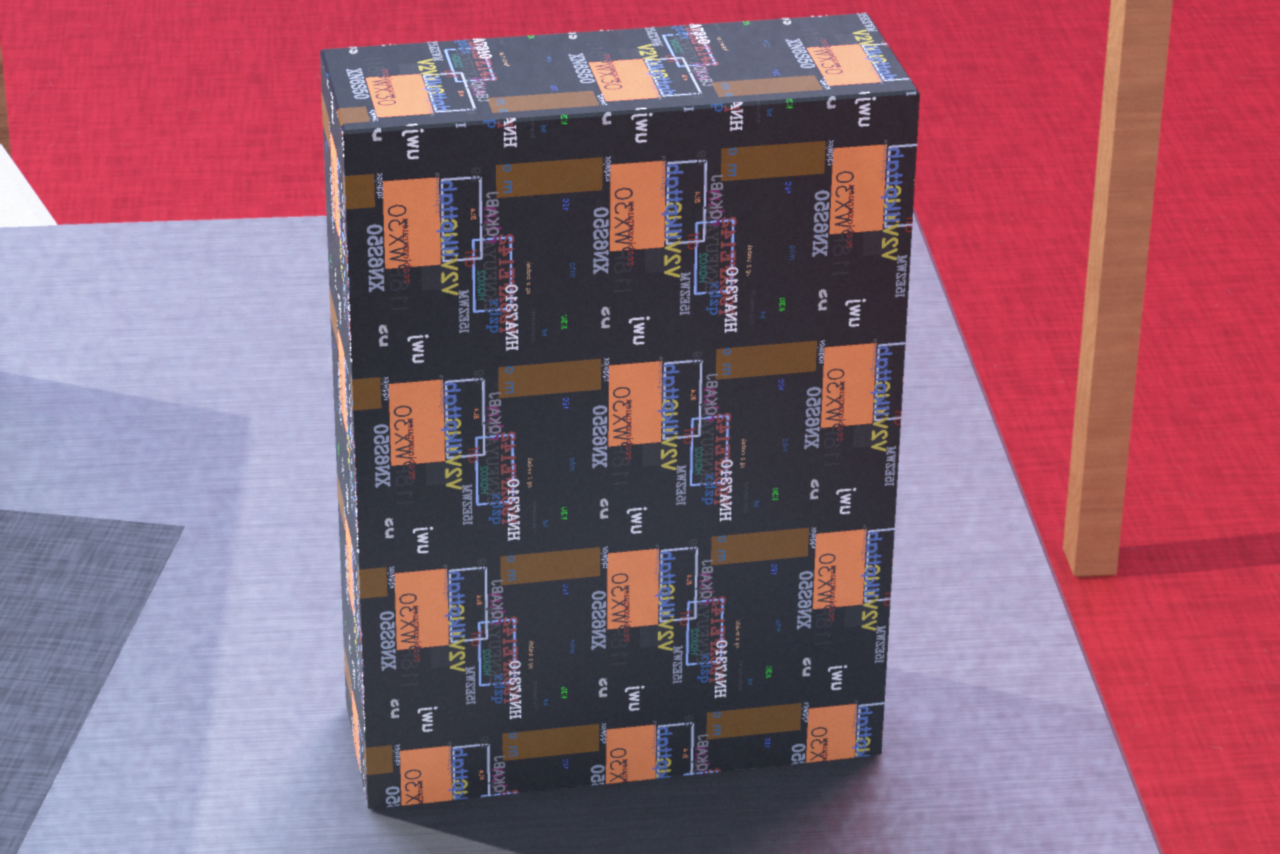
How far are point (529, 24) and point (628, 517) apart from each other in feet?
8.238

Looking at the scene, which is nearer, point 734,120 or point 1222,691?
point 734,120

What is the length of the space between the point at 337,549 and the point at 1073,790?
0.262 m

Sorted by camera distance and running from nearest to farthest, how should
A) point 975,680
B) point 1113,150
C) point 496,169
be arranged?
point 496,169
point 975,680
point 1113,150

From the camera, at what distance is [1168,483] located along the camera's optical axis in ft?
8.579

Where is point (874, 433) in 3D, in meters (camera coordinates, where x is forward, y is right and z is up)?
(0.933, 0.066, -0.002)

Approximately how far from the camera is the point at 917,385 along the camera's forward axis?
118.8 cm

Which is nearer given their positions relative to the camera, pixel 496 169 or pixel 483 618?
pixel 496 169

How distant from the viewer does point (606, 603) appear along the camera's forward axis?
0.944 metres

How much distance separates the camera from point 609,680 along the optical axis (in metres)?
0.957

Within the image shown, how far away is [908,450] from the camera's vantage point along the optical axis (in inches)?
45.19

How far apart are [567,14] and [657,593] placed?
252.5 cm

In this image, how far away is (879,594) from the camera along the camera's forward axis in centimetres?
96.1

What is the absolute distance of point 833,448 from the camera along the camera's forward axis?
933 mm

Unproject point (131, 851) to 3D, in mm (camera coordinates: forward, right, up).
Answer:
(946, -145, -121)

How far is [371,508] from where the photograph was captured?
0.913 m

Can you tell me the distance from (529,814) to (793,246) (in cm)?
18.9
